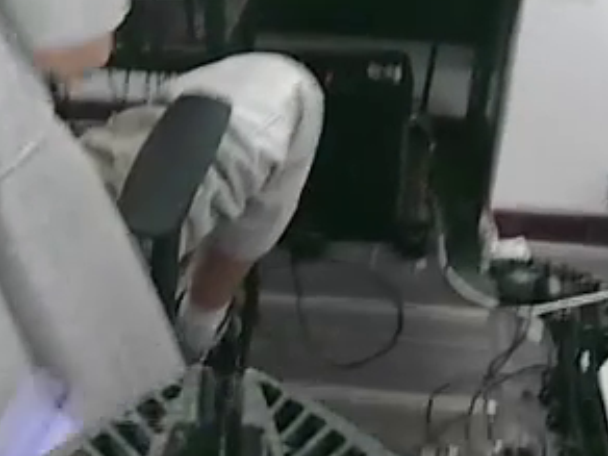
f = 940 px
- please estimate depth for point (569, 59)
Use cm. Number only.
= 166.1
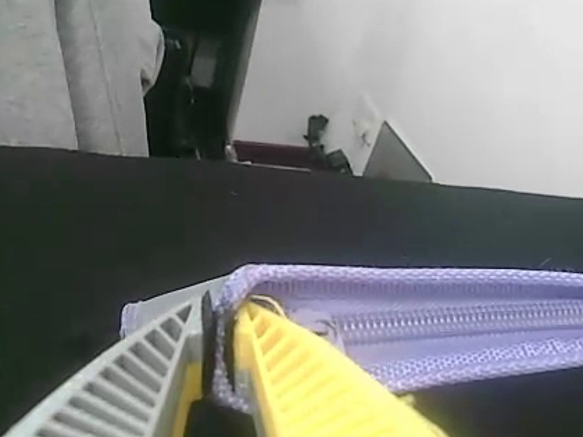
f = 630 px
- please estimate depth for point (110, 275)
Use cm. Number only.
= 37.6
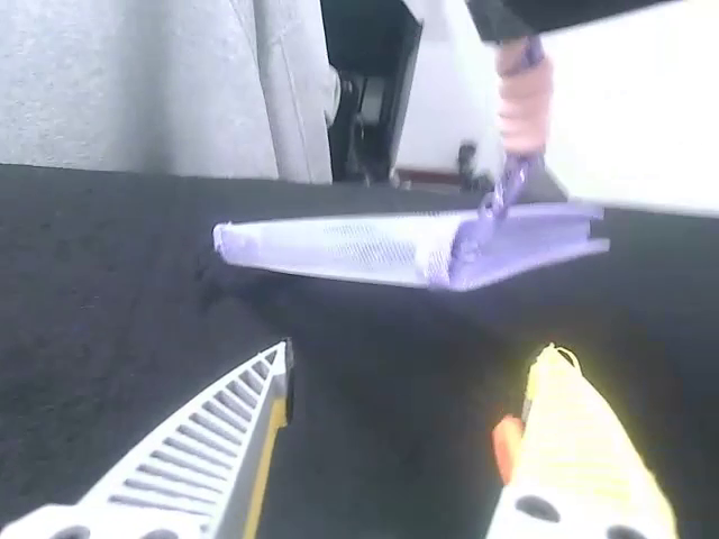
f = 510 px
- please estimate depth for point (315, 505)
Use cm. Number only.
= 25.6
